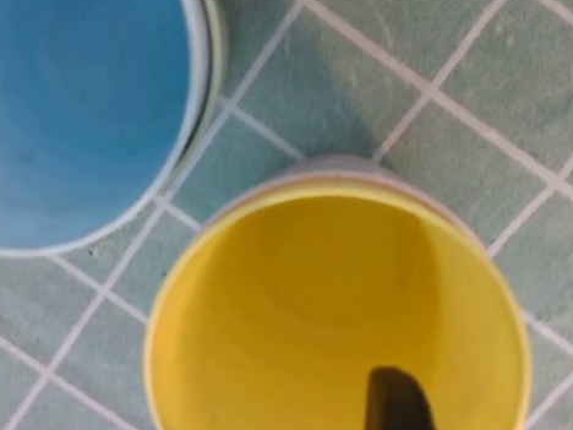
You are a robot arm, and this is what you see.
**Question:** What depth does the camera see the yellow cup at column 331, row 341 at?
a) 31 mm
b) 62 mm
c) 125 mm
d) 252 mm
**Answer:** d

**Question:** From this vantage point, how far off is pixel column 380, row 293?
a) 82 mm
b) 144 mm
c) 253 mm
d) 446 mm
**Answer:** c

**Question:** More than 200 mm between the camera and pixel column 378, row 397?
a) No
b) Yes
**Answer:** a

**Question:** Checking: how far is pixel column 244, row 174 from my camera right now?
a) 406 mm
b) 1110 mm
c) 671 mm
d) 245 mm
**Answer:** d

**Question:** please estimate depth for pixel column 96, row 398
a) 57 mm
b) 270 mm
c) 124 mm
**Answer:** b

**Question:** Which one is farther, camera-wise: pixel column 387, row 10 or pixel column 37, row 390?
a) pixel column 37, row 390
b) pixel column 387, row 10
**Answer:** a

